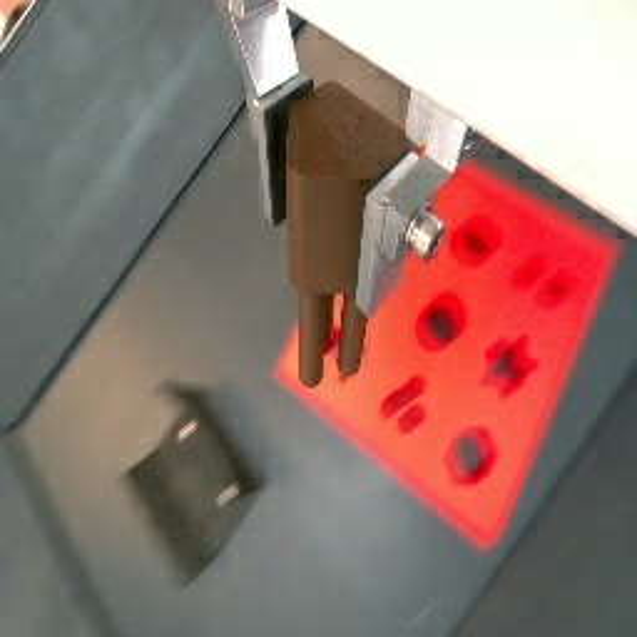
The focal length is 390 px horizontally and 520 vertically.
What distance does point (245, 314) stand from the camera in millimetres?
470

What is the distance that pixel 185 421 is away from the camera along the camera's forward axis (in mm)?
459

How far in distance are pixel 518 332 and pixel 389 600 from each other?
0.233 meters

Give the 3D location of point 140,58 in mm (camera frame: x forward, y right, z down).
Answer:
(463, -205, -235)

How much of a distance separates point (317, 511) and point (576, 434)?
262 mm

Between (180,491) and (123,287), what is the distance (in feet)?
0.716

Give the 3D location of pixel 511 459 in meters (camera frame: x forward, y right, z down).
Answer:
(0.336, 0.174, 0.092)

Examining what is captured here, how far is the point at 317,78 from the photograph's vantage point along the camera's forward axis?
1.630 ft

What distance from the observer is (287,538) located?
418mm

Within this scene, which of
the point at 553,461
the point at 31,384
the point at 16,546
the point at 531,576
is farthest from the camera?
the point at 31,384

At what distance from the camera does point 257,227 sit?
1.587ft

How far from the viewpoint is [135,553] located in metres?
0.455

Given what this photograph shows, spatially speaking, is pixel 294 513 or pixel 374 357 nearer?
pixel 374 357

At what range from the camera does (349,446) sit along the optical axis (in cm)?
41.8

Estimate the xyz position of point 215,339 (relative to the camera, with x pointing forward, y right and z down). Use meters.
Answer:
(0.474, -0.117, 0.020)

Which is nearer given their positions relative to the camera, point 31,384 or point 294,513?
point 294,513

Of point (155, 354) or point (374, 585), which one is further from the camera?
point (155, 354)

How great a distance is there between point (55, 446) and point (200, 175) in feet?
1.073

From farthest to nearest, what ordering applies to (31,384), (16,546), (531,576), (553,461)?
(31,384) > (16,546) > (553,461) > (531,576)

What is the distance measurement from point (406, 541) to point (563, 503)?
0.146m

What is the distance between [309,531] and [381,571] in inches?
3.13

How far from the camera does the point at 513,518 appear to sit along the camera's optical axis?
1.218 feet

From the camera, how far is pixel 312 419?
0.432 metres
